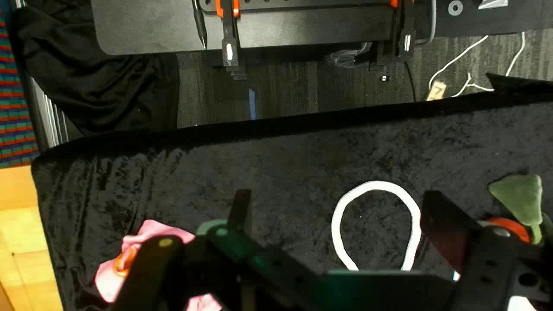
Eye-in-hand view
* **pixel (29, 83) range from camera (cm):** 133.2
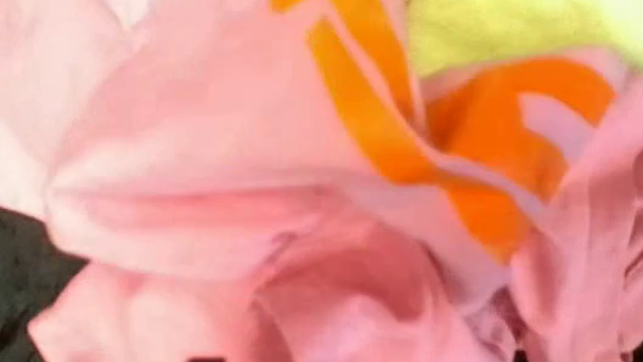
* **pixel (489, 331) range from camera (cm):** 24.4
